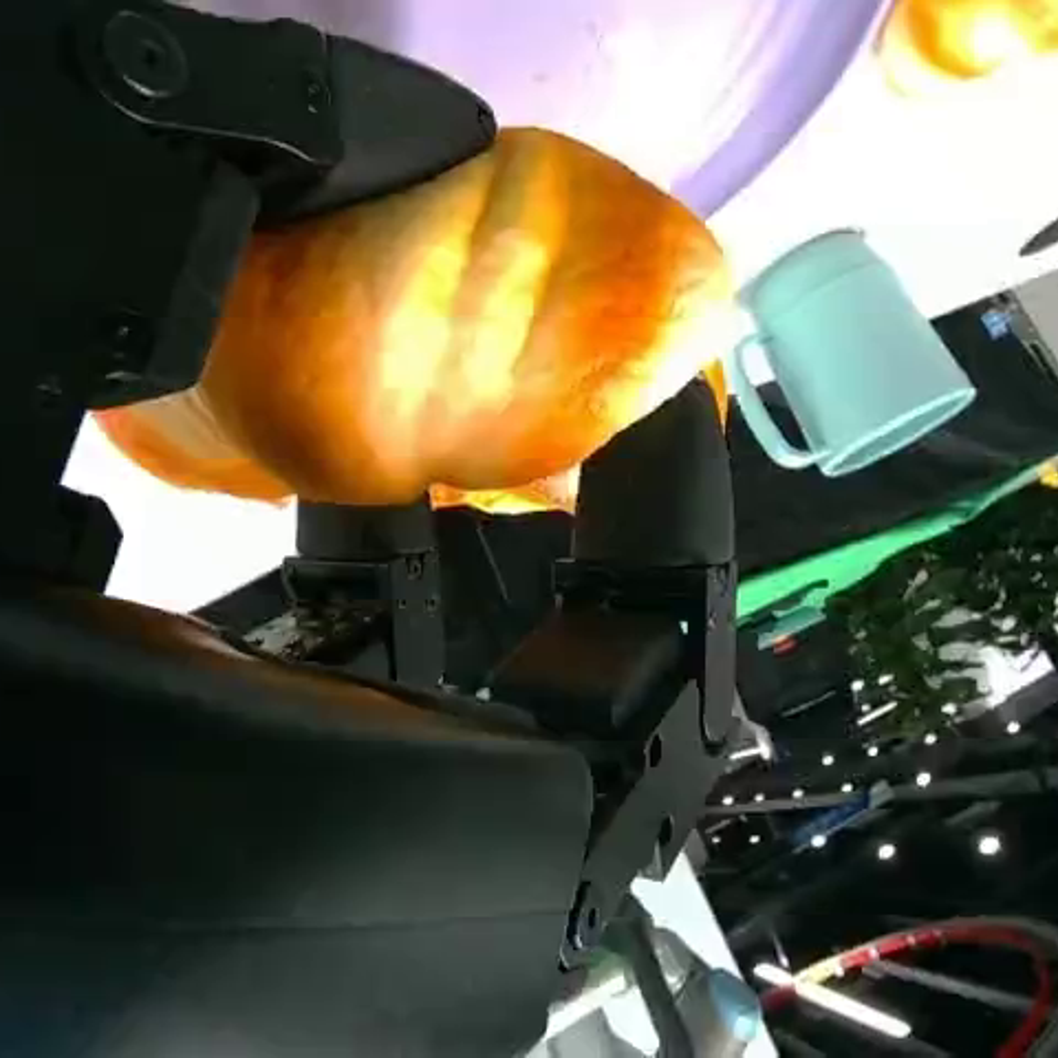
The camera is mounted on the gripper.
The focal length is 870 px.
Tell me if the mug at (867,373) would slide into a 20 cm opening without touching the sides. Yes.
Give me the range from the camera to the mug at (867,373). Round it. Its depth is about 38 cm.
